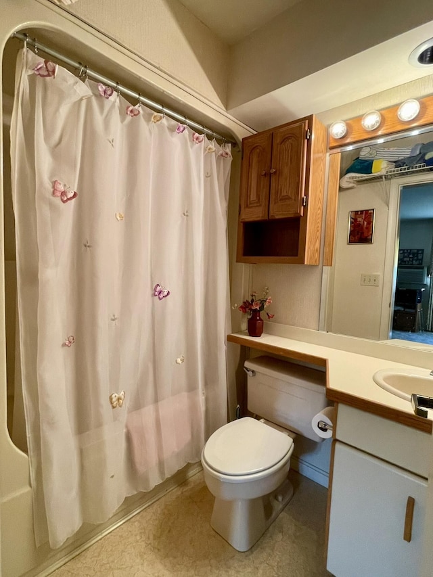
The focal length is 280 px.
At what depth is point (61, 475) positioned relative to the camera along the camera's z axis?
3.68 feet

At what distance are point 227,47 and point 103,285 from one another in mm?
1496

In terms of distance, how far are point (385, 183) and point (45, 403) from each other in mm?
1824

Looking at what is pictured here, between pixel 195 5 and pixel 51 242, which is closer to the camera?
pixel 51 242

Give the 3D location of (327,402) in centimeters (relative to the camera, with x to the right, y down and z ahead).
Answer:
(57, 59, 146)

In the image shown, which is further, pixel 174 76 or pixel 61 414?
pixel 174 76

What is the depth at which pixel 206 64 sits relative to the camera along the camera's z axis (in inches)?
58.4

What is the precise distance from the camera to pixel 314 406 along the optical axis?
4.84 feet

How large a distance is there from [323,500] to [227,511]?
2.06ft

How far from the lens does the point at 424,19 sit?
3.35 ft

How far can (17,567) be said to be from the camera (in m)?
1.08

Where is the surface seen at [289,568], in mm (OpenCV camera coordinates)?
(314, 1210, 1224)

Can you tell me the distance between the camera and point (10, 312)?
1190 mm

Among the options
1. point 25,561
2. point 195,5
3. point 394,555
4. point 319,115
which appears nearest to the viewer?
point 394,555

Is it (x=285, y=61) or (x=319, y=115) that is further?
(x=319, y=115)

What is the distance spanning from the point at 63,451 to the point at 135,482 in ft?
1.51

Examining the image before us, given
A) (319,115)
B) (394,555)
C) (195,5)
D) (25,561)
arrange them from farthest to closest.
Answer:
(319,115) → (195,5) → (25,561) → (394,555)

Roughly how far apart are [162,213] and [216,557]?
1.62 m

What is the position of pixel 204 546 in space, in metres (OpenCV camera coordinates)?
(-0.06, 1.20, 1.32)

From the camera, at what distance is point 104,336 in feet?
3.98

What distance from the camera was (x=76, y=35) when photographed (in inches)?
41.0

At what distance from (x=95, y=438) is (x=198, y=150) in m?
1.51

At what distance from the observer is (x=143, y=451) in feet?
4.58
